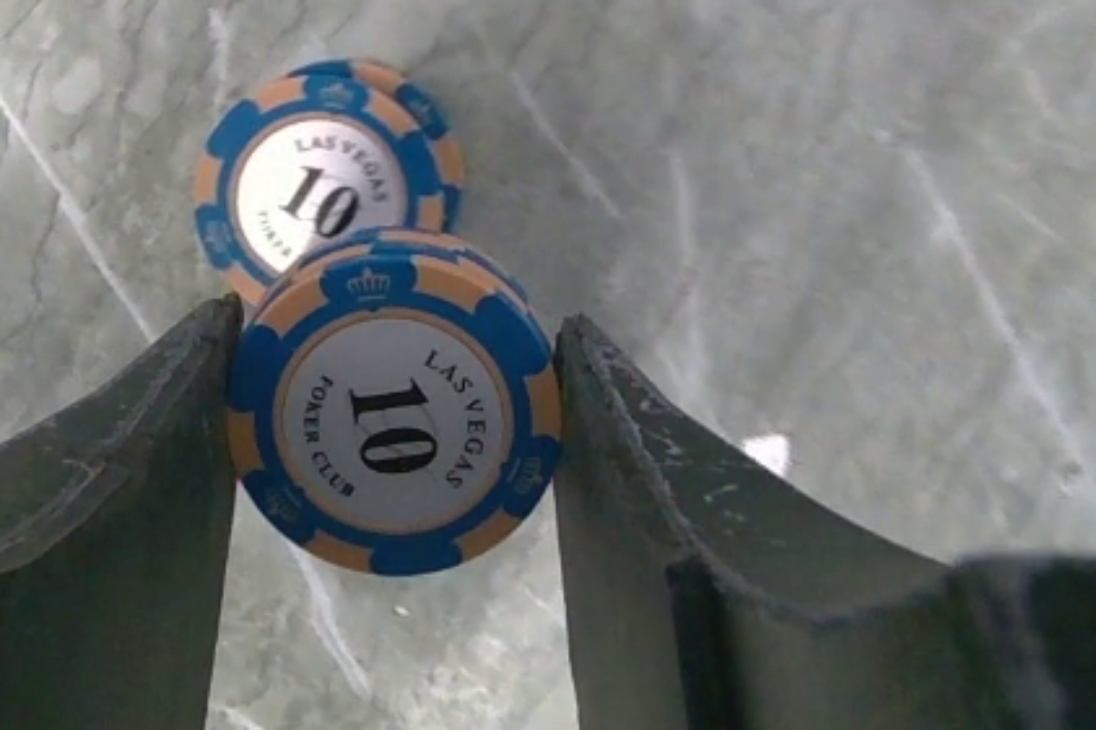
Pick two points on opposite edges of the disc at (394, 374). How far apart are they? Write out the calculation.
True span ~ 3.8 cm
Edges: (394, 250), (394, 572)
Span in the image = 572 - 250 = 322 px
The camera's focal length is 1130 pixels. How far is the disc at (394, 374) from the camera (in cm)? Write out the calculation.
Distance from the camera = focal length * true span / span in the image = 1130 * 3.8 / 322 = 13.3 cm
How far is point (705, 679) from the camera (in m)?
0.065
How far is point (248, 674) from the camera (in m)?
0.196
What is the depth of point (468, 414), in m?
0.129
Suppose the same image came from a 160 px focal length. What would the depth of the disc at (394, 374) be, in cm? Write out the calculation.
Distance from the camera = focal length * true span / span in the image = 160 * 3.8 / 322 = 1.9 cm
